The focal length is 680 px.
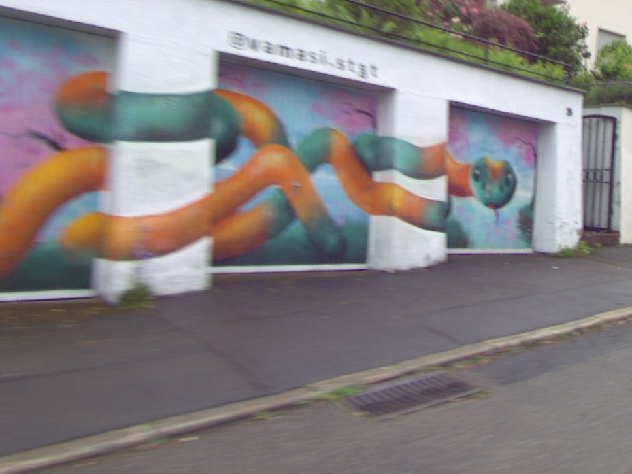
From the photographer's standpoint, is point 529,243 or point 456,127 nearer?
point 456,127

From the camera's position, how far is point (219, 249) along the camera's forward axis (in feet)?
24.0

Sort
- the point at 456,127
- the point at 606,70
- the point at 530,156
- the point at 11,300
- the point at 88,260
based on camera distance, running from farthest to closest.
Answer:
the point at 606,70 > the point at 530,156 > the point at 456,127 > the point at 88,260 > the point at 11,300

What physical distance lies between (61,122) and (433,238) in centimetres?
440

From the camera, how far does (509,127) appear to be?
383 inches

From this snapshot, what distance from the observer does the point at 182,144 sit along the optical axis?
6568 millimetres

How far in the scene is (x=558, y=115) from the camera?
9889 millimetres

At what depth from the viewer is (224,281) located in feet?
23.0

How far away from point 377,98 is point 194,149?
268 centimetres

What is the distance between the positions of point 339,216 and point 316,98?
1.39 meters

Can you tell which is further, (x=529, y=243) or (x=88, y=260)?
(x=529, y=243)

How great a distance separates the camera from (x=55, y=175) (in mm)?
6403

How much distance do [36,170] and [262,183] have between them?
224 cm

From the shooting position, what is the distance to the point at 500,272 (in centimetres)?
807

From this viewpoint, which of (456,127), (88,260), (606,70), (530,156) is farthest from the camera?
(606,70)

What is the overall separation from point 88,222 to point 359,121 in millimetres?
3288

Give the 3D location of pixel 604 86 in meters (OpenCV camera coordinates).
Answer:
(5.24, -2.62, 11.59)

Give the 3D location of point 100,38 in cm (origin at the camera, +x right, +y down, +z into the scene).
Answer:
(-199, -179, 650)

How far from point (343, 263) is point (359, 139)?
147cm

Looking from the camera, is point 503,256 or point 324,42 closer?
point 324,42

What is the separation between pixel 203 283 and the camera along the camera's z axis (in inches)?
263

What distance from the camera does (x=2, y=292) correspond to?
627 centimetres

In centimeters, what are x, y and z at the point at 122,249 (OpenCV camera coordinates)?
(-168, 9, 626)
